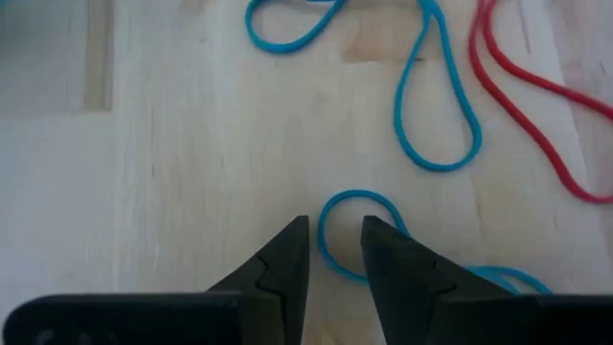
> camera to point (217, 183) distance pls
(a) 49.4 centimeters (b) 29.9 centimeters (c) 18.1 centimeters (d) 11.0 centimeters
(d) 11.0 centimeters
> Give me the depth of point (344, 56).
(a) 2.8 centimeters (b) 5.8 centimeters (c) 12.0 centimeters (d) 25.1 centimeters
(c) 12.0 centimeters
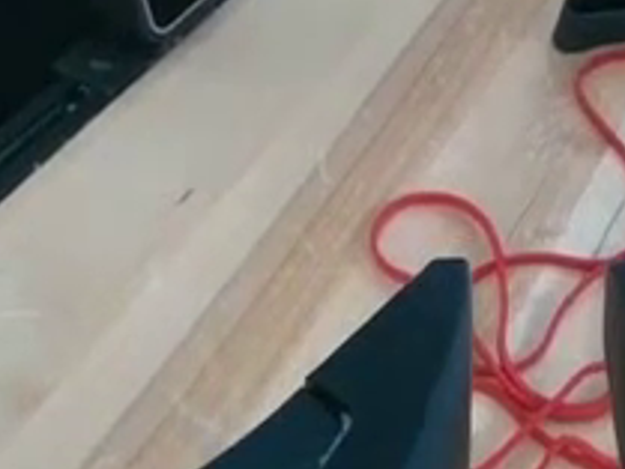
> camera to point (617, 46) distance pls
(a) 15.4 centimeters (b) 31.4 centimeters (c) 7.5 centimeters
(b) 31.4 centimeters
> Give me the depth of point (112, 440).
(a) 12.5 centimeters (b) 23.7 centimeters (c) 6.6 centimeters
(b) 23.7 centimeters
